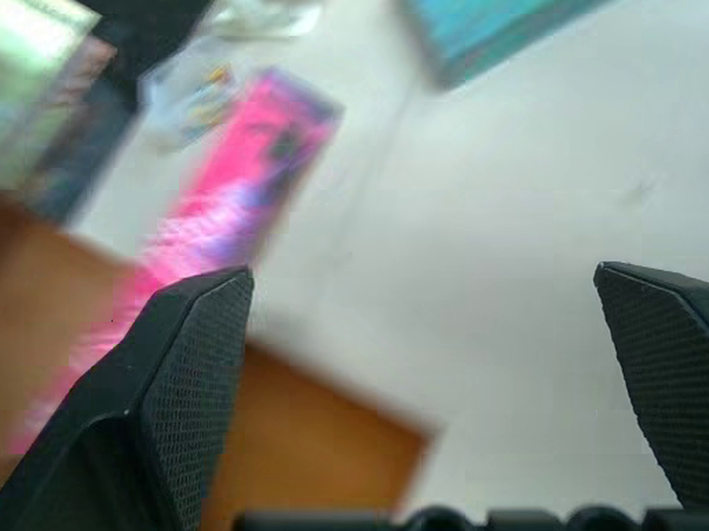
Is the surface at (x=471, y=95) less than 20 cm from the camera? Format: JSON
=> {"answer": false}
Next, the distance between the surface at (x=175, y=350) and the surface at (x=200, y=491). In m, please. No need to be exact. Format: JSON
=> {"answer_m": 0.02}
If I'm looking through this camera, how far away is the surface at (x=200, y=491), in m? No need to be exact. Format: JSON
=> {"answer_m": 0.08}
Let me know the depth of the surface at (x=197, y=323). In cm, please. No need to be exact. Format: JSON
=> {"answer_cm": 8}
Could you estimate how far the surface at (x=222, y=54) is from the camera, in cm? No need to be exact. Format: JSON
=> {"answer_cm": 61}
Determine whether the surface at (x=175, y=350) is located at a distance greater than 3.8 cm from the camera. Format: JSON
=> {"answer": true}
